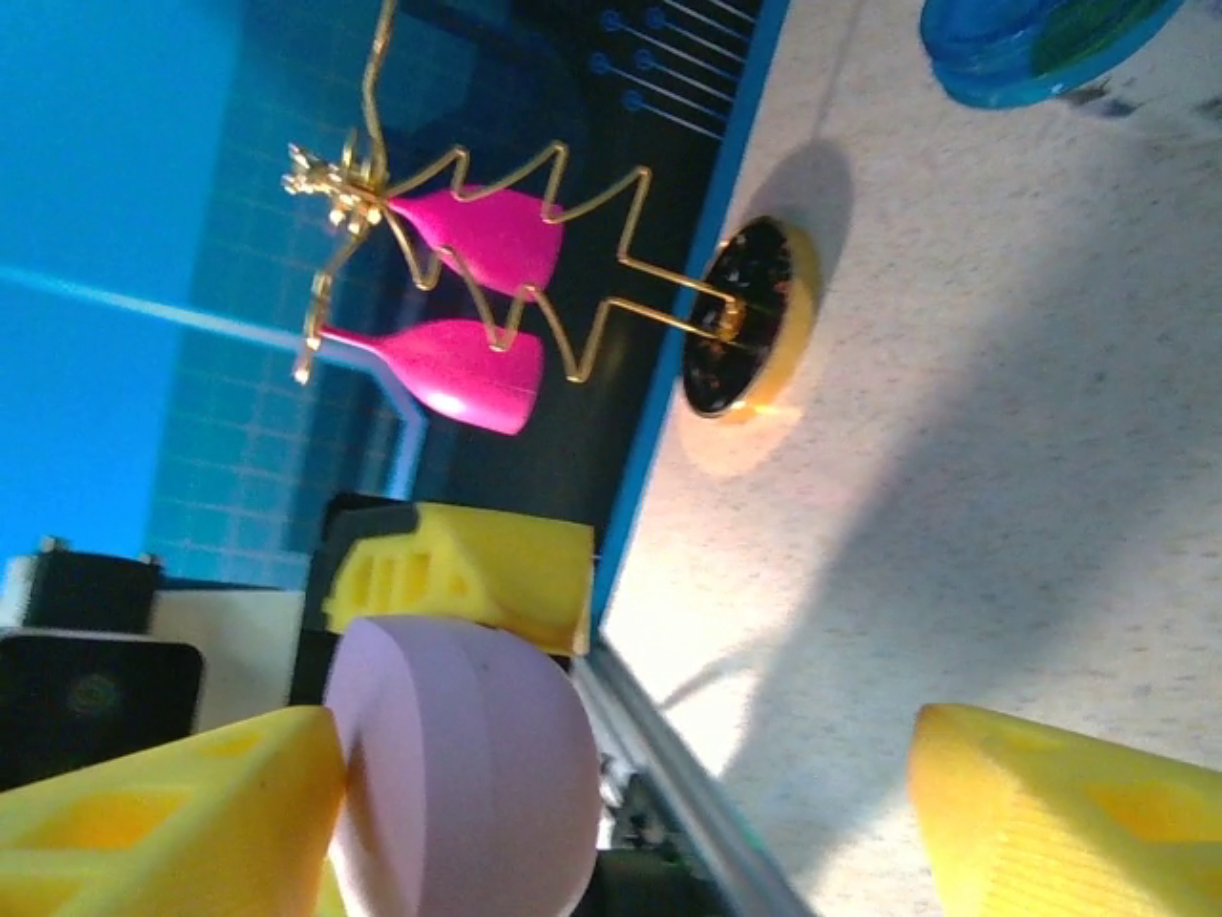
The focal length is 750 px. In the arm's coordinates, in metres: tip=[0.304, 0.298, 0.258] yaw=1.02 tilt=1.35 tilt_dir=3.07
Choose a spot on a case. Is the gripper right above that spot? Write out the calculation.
Case: pixel (468, 765)
Going straight down, the gripper lands at: (624, 743)
Error right in the image: about 0.003 m
Error up in the image: about -0.004 m
Image right, in the arm's axes = (cos(yaw), sin(yaw)) = (cos(1.02), sin(1.02)) = (0.523, 0.852)
Image up, in the arm's axes = (-sin(yaw), cos(yaw)) = (-0.852, 0.523)
Move = error right * image right + error up * image up = 0.003 * (0.523, 0.852) + (-0.004) * (-0.852, 0.523) = (0.005, 0.000) m
New position = tip + move = (0.304, 0.298) + (0.005, 0.000) = (0.309, 0.298) m
Distance to move = sqrt(0.005^2 + 0.000^2) = 0.005 m
Lined up (within 0.02 m)? 0.005 < 0.02, so yes
